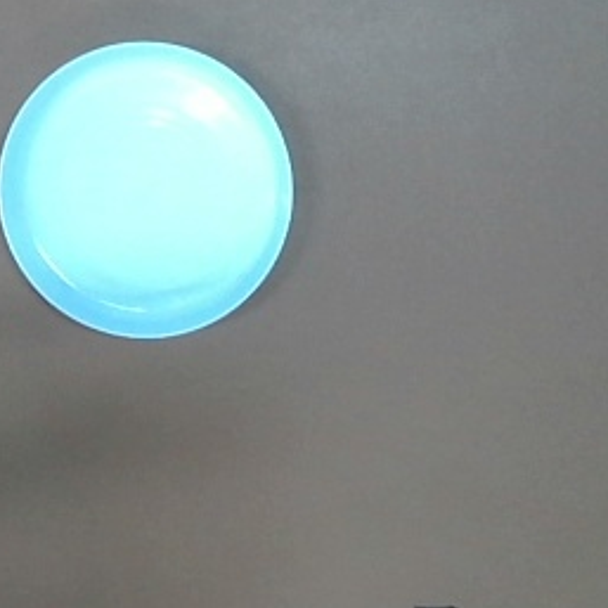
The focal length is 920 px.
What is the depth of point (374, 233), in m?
0.59
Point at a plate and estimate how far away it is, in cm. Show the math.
Position in the image: (147, 192)
Edge pixels: (144, 41), (144, 339)
Apparent size = 339 - 41 = 298 px
Actual size ≈ 18.8 cm
Depth = focal length × actual size / apparent size = 920 × 18.8 / 298 = 58.0 cm
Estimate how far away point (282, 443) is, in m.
0.62
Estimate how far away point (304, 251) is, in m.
0.59
